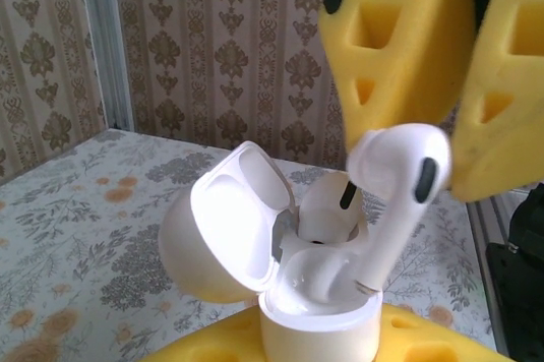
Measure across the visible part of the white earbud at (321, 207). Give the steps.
Actual size: about 1.5 cm
Edge pixels: (299, 207), (362, 207)
Apparent size = 362 - 299 = 63 px
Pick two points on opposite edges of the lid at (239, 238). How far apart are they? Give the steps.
Actual size: about 2.1 cm
Edge pixels: (193, 185), (274, 279)
Apparent size = sqrt((274 - 193)^2 + (279 - 185)^2) = 124 px
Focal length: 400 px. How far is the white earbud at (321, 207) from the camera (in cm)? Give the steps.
Depth = focal length * actual size / apparent size = 400 * 1.5 / 63 = 9.5 cm
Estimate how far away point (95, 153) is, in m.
0.710
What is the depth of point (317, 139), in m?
0.785
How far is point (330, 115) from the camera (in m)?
0.755
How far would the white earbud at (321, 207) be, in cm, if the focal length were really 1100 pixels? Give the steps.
Depth = focal length * actual size / apparent size = 1100 * 1.5 / 63 = 26.2 cm
